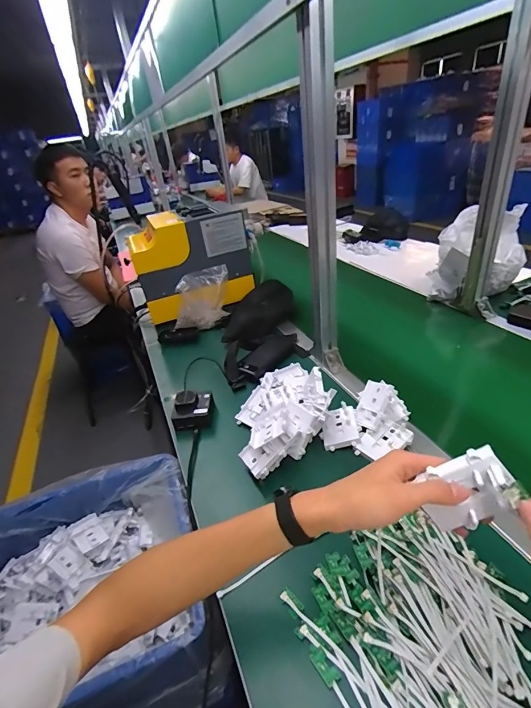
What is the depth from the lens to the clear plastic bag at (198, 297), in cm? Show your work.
Opposite edges: (202, 269), (202, 330)
Physical size parallel to the image plane ≈ 17.3 cm
Size in pixels = 330 - 269 = 61 px
Focal length ≈ 360 px
Depth = focal length × physical size / size in pixels = 360 × 17.3 / 61 = 102.1 cm
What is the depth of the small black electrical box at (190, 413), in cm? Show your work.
Opposite edges: (172, 410), (213, 410)
Physical size parallel to the image plane ≈ 8.2 cm
Size in pixels = 213 - 172 = 41 px
Depth = focal length × physical size / size in pixels = 360 × 8.2 / 41 = 72.0 cm
